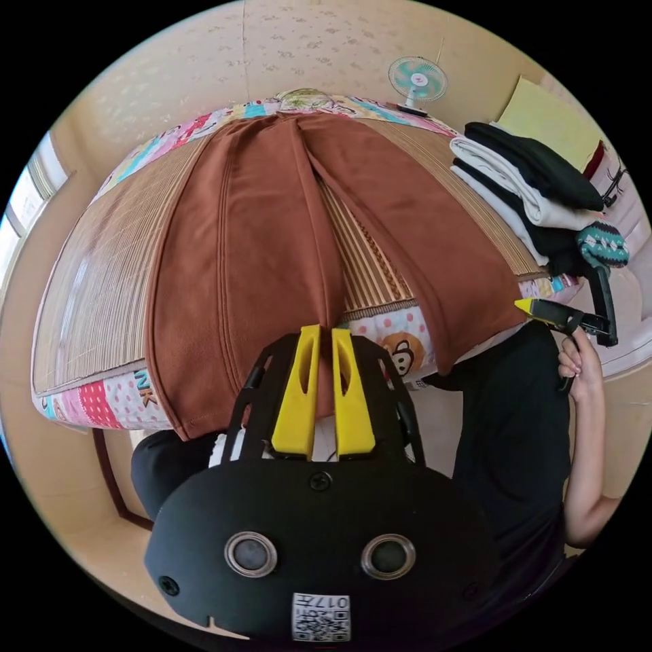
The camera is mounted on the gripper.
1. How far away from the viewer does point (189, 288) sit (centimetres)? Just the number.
18.3
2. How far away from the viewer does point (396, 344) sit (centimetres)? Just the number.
20.3
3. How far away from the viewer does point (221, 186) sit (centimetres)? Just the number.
23.5
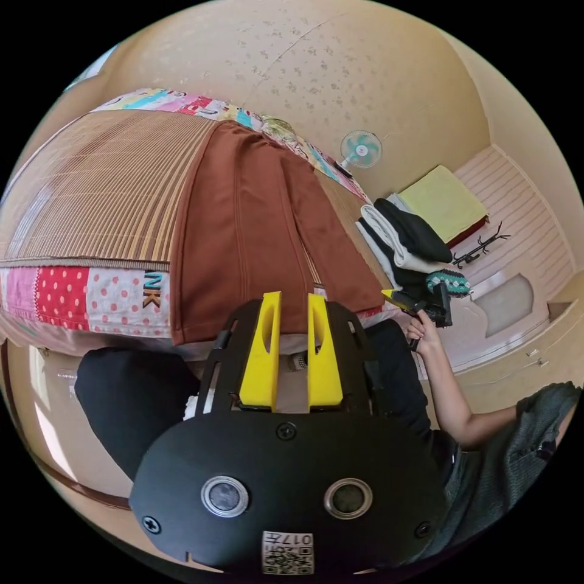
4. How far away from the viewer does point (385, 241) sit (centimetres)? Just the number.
63.5
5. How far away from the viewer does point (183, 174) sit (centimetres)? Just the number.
26.2
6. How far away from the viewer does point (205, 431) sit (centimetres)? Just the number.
4.3
